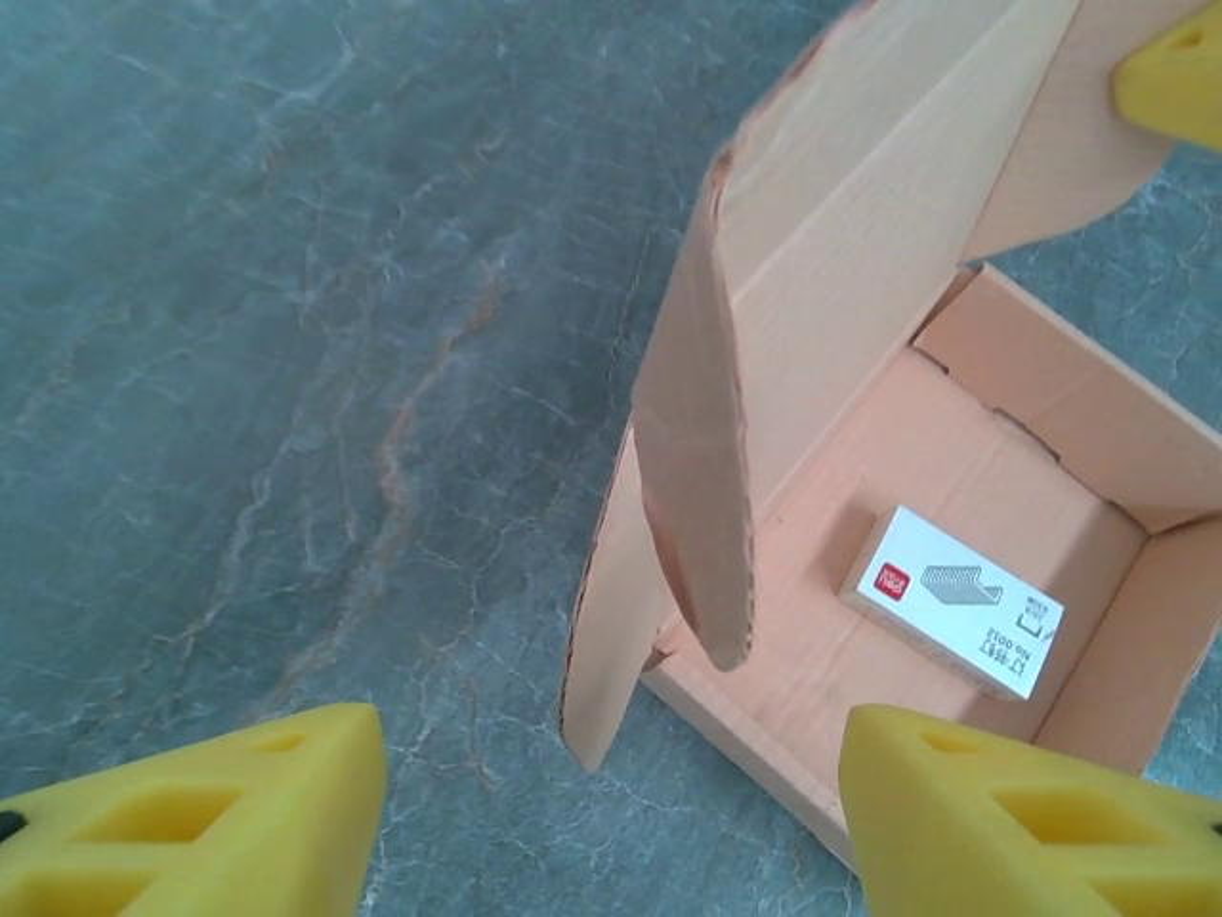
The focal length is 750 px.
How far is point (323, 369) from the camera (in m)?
0.227
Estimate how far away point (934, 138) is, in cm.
12.5
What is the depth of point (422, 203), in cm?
25.1
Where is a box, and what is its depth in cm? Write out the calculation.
Position in the image: (913, 581)
Opposite edges: (862, 547), (1043, 660)
Apparent size = sqrt((1043 - 862)**2 + (660 - 547)**2) = 213 px
Actual size ~ 5.7 cm
Distance from the camera = focal length * actual size / apparent size = 750 * 5.7 / 213 = 20.1 cm
